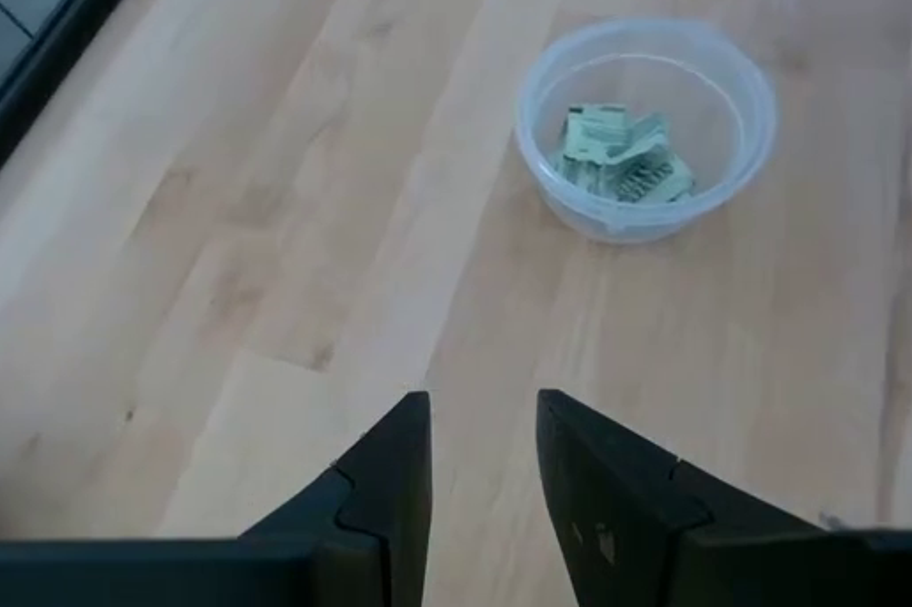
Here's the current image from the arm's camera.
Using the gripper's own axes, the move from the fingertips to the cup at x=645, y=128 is 99 millimetres to the right, 43 millimetres up and 204 millimetres forward.
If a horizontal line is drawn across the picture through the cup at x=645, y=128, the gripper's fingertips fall below it.
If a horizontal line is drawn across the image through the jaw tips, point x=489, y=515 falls below it.
